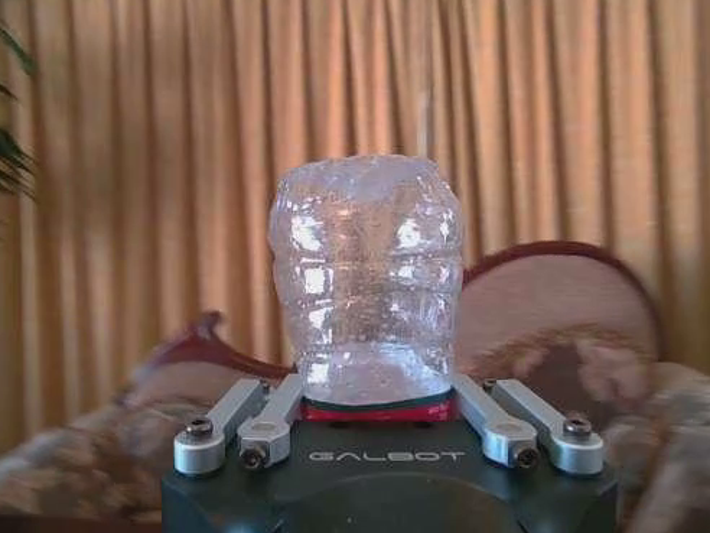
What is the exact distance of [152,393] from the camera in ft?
5.850

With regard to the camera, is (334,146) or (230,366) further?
(334,146)

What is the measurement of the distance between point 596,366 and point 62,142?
2.315 meters

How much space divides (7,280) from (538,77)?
2474 mm

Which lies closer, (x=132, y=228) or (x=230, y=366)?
(x=230, y=366)

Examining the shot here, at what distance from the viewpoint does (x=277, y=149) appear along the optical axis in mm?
2345

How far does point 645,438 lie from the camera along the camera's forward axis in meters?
1.194

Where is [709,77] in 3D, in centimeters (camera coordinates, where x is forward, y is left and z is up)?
(217.1, -136.8, 73.2)

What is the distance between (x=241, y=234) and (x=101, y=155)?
735mm

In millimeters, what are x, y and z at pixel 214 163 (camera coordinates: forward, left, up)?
(2391, 603, 440)

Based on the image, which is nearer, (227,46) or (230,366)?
(230,366)

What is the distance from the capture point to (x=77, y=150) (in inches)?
96.72

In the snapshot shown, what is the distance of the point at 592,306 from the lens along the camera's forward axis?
1620 millimetres

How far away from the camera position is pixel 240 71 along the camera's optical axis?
2.355 metres

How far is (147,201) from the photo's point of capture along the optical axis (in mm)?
2436

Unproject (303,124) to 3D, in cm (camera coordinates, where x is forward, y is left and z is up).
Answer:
(232.3, 21.3, 58.9)

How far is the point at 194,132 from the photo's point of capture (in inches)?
94.27

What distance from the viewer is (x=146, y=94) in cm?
241.0

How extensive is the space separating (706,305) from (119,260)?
7.914 ft

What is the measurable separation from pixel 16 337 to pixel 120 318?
50.3 centimetres

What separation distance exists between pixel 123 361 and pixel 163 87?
1225 mm
